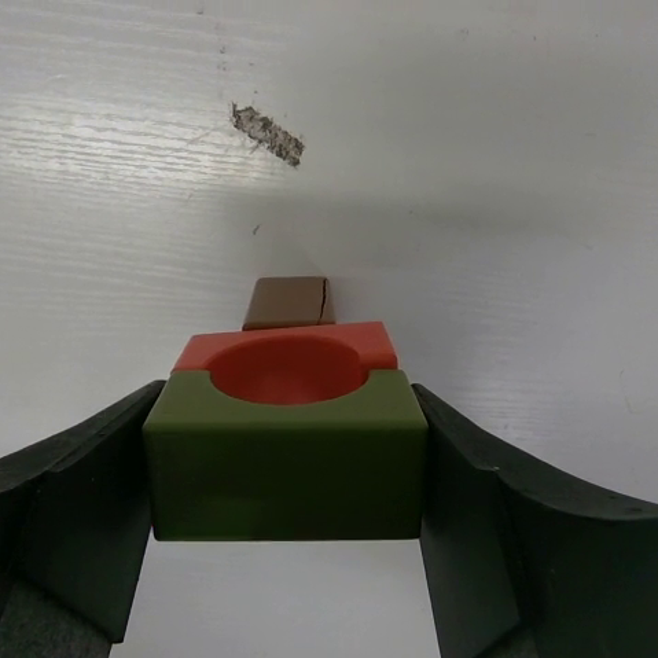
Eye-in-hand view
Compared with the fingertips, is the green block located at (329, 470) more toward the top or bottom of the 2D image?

bottom

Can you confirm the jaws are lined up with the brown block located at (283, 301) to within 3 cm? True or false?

true

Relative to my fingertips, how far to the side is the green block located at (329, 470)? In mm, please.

right: 11 mm

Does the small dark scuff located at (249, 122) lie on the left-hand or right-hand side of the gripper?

left

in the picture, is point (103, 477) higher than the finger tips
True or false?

false

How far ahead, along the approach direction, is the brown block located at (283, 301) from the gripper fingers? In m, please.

0.047 m

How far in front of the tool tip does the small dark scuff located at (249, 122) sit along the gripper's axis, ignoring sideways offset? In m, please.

0.107 m

